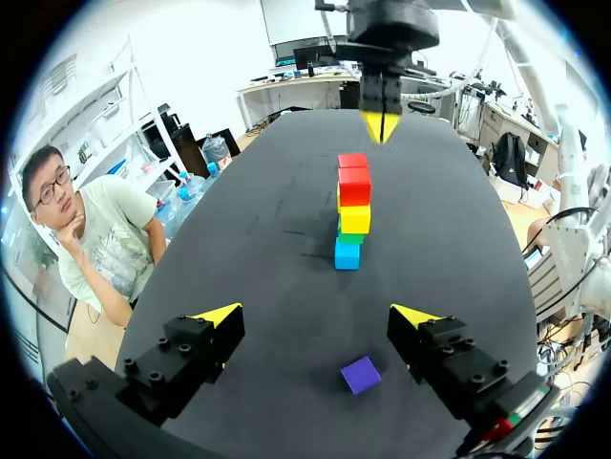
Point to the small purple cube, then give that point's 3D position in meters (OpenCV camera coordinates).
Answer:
[362,374], at (0.045, 0.134, 0.154)

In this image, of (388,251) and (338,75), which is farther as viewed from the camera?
(338,75)

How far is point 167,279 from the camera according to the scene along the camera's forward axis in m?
0.279

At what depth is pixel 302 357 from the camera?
196mm

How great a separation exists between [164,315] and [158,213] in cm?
119.1

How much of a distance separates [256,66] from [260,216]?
3433mm

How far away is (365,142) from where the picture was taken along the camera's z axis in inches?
18.82

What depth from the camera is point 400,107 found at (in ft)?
0.573

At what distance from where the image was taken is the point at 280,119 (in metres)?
0.716

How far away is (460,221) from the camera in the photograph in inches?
11.08

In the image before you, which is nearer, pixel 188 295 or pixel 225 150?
pixel 188 295

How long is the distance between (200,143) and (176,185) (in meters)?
0.628

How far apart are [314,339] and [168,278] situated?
10.70 inches

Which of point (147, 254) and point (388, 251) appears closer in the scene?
point (388, 251)

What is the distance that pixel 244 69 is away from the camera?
216.5 centimetres

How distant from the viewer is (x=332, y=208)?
0.335 meters

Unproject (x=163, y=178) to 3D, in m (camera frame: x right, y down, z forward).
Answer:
(-1.463, -0.536, 1.491)

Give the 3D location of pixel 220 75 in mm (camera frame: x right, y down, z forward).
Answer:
(-1272, -2129, 1844)
